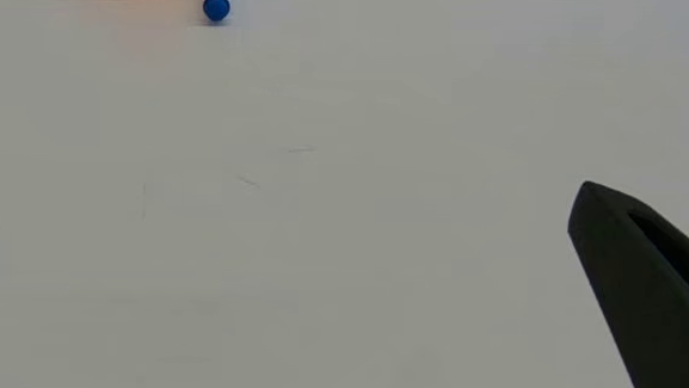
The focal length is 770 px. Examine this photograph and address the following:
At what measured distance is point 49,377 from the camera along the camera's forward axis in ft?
0.780

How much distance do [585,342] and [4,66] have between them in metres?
0.313

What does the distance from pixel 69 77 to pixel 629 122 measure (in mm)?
282

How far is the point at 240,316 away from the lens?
0.883ft

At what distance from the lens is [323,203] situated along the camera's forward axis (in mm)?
327

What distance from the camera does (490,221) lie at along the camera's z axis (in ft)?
1.074

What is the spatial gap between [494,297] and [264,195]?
10.3 cm

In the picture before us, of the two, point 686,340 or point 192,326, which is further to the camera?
point 192,326

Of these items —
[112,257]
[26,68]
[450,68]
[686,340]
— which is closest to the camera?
[686,340]

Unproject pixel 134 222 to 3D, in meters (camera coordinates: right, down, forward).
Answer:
(-0.086, 0.012, 0.304)

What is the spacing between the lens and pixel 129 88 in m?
0.387

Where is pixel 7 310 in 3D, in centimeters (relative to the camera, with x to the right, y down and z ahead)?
(-12.0, 4.1, 25.8)

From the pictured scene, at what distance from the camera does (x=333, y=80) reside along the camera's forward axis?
1.347 ft

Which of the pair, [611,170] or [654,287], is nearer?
[654,287]

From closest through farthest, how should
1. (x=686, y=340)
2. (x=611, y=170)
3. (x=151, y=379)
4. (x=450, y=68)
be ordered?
(x=686, y=340), (x=151, y=379), (x=611, y=170), (x=450, y=68)

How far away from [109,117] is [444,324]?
191 mm

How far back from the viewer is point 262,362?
25.4cm

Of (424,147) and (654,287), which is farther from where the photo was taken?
(424,147)

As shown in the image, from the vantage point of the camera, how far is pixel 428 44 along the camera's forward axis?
1.484 ft

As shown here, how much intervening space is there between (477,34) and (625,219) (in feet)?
1.209

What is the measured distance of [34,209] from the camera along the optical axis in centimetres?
30.4

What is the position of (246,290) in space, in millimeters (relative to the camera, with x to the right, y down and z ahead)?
(-37, 36, 281)

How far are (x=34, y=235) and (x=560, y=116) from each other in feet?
0.845
